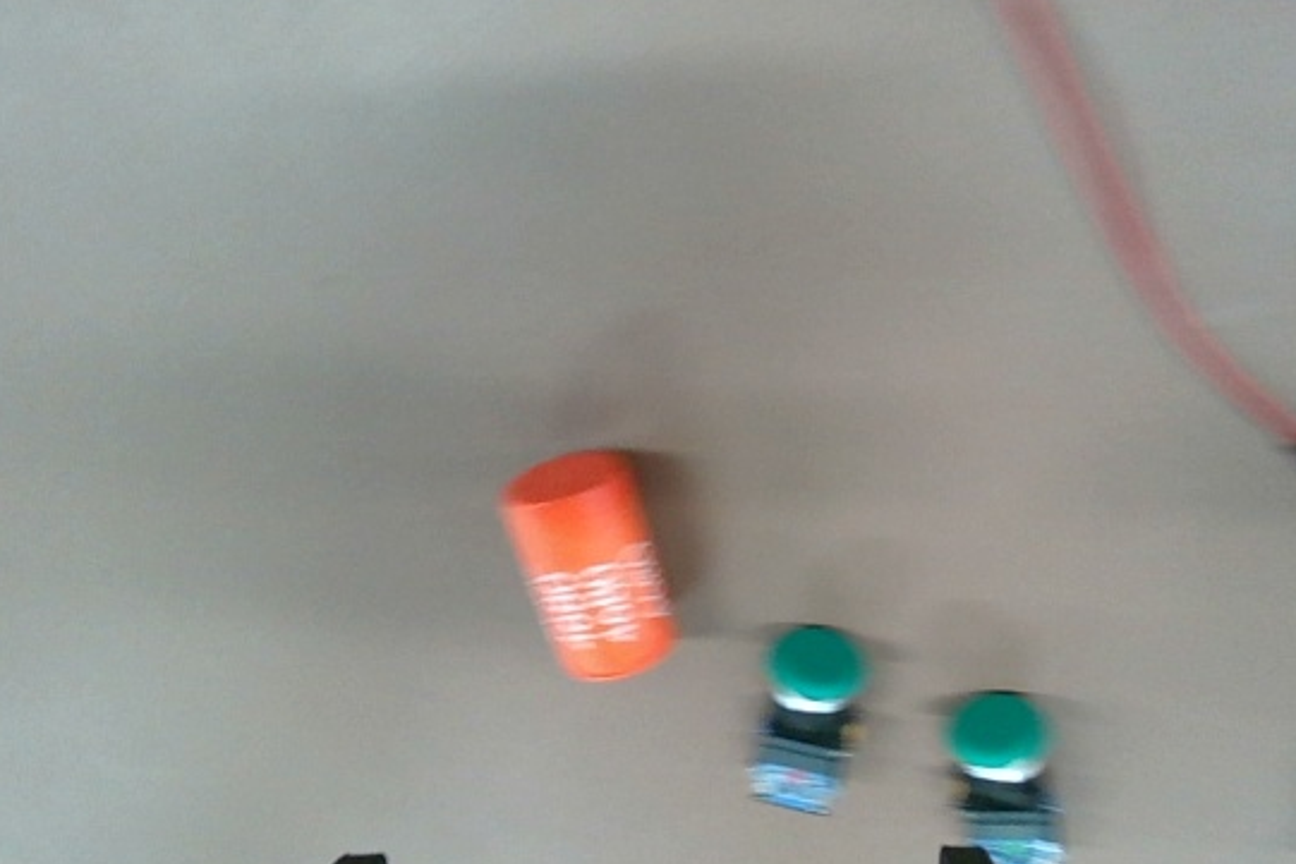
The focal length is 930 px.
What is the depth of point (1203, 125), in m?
0.26
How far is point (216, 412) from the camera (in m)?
0.40
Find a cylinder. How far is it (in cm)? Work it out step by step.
Pixel: (590, 566)
Edge pixels: (559, 458), (622, 679)
Span in the image = sqrt((622 - 559)^2 + (679 - 458)^2) = 230 px
Physical span: about 8.9 cm
Distance from the camera = focal length * physical span / span in the image = 930 * 8.9 / 230 = 36.0 cm
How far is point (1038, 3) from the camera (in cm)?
25.9
